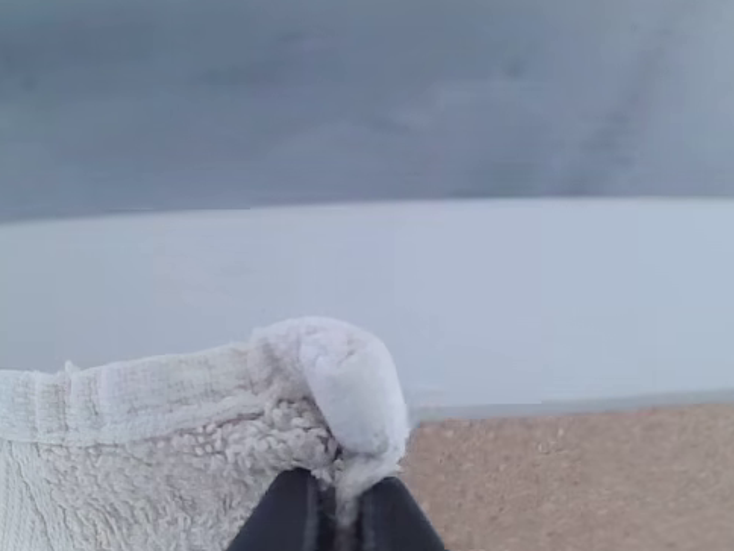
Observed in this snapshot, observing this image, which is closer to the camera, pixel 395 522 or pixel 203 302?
pixel 395 522

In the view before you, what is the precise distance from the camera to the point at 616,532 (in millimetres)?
192

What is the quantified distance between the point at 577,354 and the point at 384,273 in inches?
2.09

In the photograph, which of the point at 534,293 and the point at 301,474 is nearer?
the point at 301,474

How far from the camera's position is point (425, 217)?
21.5 centimetres

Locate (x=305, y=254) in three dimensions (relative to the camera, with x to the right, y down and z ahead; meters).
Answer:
(-0.015, -0.005, 0.211)

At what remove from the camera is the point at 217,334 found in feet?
0.673

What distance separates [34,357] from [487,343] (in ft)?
0.383

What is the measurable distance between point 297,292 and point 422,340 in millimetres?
33

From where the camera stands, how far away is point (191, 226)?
0.699 feet

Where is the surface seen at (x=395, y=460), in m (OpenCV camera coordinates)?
(0.004, 0.023, 0.103)

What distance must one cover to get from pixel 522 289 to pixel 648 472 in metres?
0.058

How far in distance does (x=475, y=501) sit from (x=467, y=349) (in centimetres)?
3.8

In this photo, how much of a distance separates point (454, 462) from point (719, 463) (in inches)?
2.84

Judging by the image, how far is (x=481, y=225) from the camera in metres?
0.215

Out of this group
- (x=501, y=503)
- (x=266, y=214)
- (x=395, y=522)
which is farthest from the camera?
(x=266, y=214)

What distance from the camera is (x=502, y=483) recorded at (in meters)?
0.195

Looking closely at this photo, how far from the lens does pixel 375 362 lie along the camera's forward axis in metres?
0.100

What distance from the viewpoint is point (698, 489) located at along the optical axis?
195 mm

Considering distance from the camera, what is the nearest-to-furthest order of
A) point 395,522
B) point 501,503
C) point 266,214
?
point 395,522 → point 501,503 → point 266,214

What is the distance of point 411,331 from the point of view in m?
0.207

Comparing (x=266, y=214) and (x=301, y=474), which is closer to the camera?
(x=301, y=474)

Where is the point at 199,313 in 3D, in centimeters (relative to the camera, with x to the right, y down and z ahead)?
(-4.2, 0.9, 20.7)
